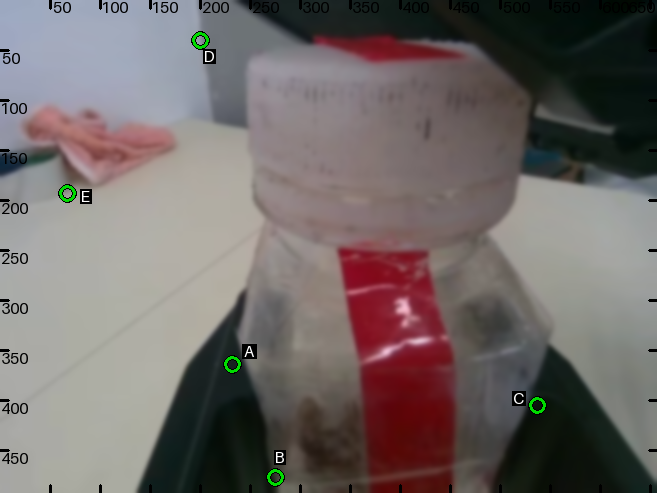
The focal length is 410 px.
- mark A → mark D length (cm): 88.2
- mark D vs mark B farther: mark D
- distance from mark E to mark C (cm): 60.6
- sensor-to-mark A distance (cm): 6.5
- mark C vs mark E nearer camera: mark C
